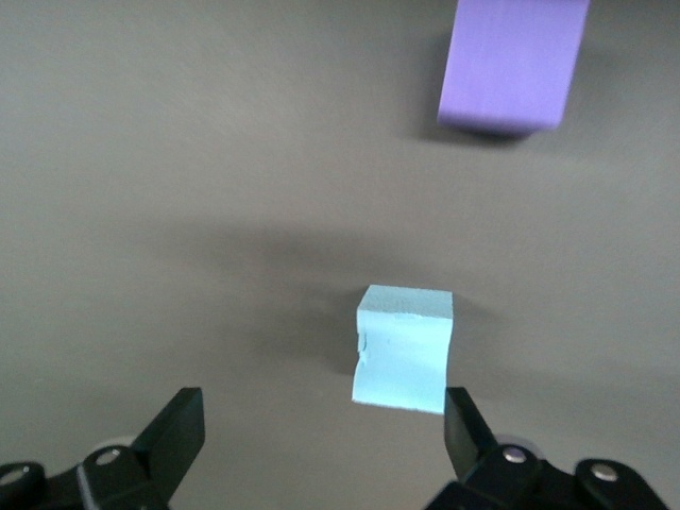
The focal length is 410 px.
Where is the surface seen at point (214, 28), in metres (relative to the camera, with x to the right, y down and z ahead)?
(-0.093, -0.165, 0.294)

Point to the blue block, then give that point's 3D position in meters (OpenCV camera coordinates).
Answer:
(405, 352), at (0.037, 0.057, 0.245)

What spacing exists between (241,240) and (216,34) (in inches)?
5.94

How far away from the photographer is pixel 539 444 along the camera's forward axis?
0.305m

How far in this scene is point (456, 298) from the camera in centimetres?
29.6

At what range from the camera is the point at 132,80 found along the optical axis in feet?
1.034

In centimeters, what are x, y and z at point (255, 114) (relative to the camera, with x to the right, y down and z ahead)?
(-6.4, -10.4, 30.0)

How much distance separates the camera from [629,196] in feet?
0.854

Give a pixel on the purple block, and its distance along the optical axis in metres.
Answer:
(513, 65), 0.208 metres

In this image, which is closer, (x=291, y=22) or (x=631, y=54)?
(x=631, y=54)

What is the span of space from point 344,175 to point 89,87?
0.219 metres

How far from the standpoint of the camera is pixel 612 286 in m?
0.273

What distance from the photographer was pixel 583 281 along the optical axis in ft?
0.905

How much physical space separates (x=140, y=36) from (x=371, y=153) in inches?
7.74

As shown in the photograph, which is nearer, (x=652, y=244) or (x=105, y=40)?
(x=652, y=244)

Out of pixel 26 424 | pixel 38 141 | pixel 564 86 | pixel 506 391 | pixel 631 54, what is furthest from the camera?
pixel 26 424

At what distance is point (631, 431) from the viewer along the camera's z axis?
28.9cm

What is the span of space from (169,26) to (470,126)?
0.230 meters

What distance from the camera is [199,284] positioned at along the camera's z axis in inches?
13.32
